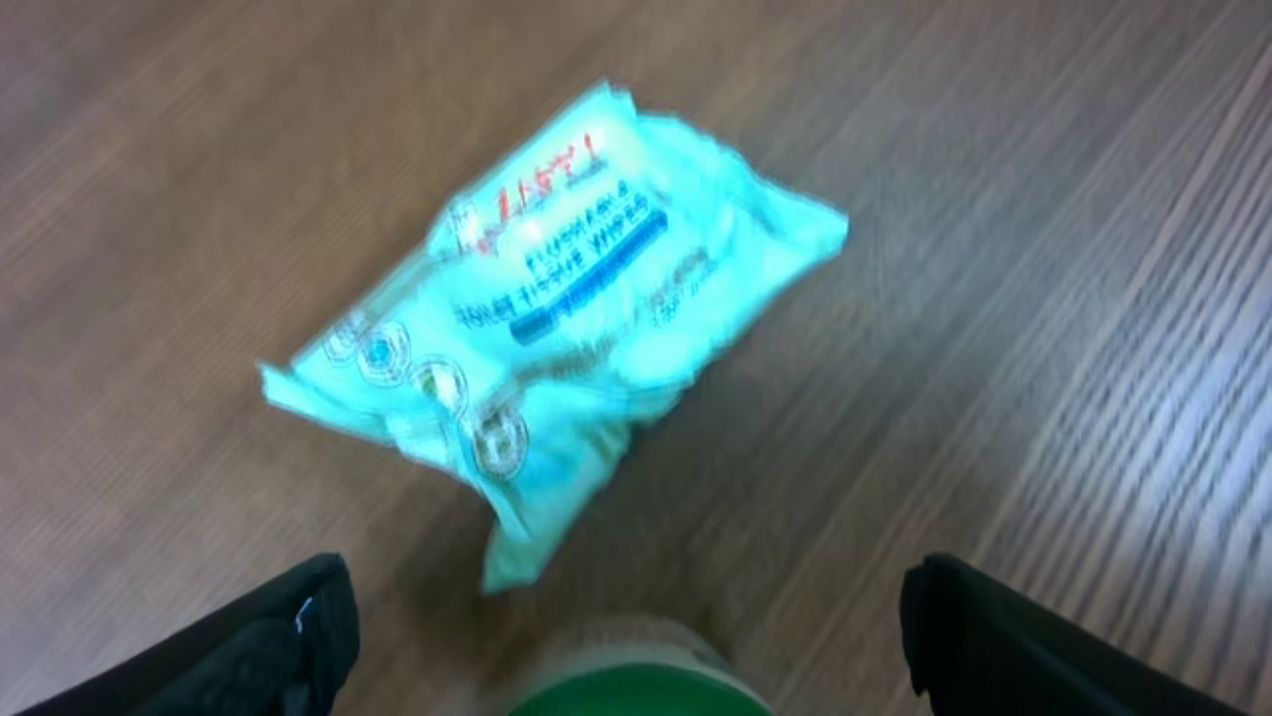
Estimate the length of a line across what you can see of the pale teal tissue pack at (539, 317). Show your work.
Real size ≈ 10.6 cm
Edge pixels: (410, 459), (707, 135)
Size in pixels = sqrt((707 - 410)^2 + (459 - 135)^2) = 440 px
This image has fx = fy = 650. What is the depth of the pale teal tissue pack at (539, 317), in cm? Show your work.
Distance = focal length * real size / size in pixels = 650 * 10.6 / 440 = 15.7 cm
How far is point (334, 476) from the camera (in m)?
0.162
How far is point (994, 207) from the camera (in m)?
0.193
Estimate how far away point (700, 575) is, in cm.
16.2
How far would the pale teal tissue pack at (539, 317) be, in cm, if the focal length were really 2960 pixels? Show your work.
Distance = focal length * real size / size in pixels = 2960 * 10.6 / 440 = 71.3 cm
